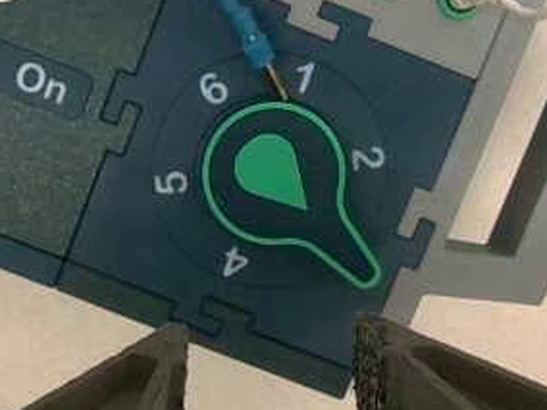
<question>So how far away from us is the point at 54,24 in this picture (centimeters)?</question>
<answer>Approximately 24.7 centimeters.</answer>
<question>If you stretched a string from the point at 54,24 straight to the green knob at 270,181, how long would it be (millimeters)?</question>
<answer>Approximately 83 millimeters.</answer>
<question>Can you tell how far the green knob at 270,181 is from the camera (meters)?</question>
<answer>Approximately 0.234 meters.</answer>
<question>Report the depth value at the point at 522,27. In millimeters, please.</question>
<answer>Approximately 255 millimeters.</answer>
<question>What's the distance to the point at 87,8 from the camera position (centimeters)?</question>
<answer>Approximately 24.7 centimeters.</answer>
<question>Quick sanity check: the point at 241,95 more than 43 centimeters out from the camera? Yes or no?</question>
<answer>No.</answer>
